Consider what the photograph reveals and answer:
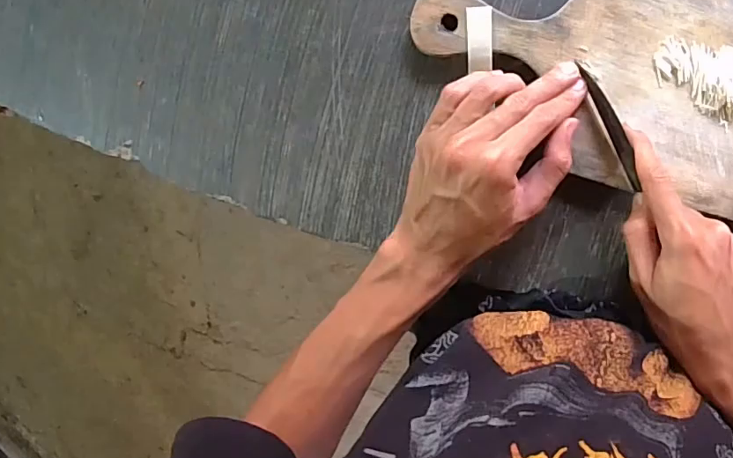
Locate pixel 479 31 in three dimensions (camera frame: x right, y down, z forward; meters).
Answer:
(0.071, -0.129, 0.332)

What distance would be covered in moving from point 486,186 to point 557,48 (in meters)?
0.110

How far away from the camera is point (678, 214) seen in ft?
0.931

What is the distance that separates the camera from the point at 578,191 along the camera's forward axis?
0.358 meters

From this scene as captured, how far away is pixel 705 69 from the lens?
0.982 feet

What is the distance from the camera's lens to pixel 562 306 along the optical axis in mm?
365

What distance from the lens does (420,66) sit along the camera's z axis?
36.1 cm

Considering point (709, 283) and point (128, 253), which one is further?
point (128, 253)

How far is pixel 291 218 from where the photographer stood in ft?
1.363

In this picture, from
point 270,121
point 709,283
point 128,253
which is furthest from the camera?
point 128,253

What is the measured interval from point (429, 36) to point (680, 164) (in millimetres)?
195

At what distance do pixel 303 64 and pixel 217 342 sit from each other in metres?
1.410

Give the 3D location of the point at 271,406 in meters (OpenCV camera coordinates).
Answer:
(-0.075, 0.128, 0.380)

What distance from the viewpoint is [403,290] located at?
35.2 centimetres

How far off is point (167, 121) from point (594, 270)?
357 mm

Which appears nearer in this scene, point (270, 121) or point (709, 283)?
point (709, 283)

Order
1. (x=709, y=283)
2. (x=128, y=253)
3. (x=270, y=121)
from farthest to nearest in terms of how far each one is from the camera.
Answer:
(x=128, y=253), (x=270, y=121), (x=709, y=283)

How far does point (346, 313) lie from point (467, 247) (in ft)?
0.321

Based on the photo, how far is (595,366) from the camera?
0.282m

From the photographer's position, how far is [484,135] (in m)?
0.304

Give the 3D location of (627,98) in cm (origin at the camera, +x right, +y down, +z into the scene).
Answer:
(17.2, -8.8, 32.3)

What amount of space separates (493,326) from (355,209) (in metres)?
0.148
